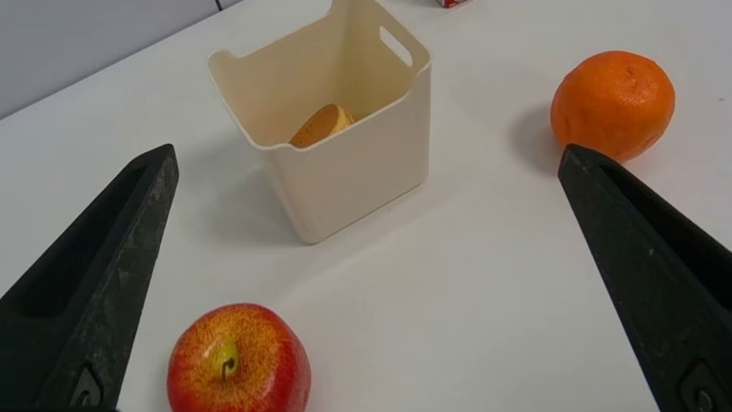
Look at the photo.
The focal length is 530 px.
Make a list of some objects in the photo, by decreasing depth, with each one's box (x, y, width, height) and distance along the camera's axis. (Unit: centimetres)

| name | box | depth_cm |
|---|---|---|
| orange fruit | [290, 103, 64, 45] | 37.8 |
| orange fruit | [550, 51, 125, 112] | 32.6 |

